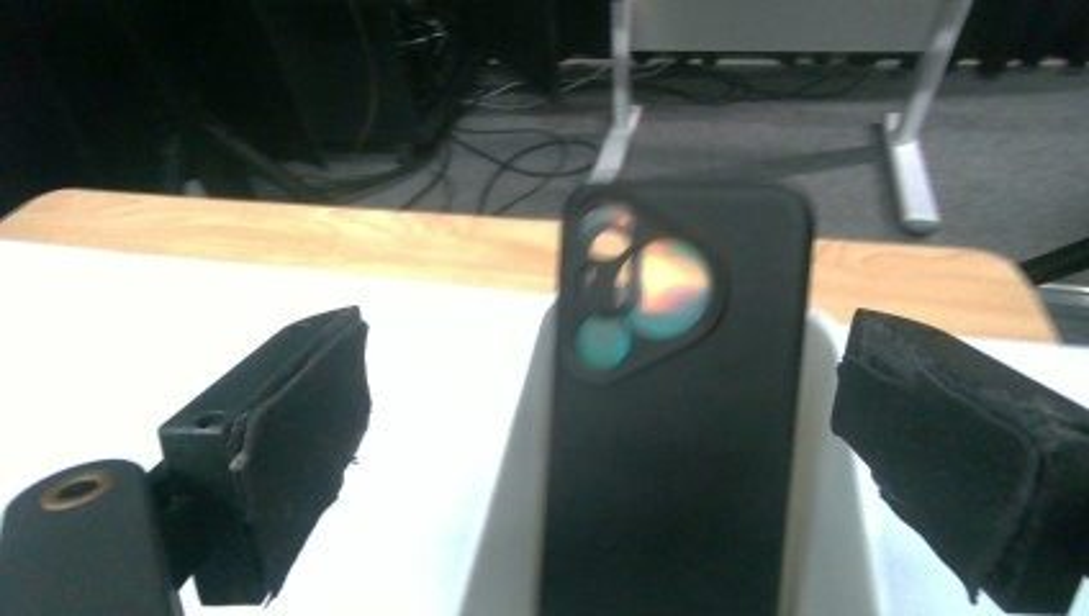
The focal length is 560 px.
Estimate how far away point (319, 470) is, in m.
0.078
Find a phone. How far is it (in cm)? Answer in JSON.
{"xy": [674, 411], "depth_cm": 17.6}
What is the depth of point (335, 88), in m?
1.382
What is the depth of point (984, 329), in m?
0.306
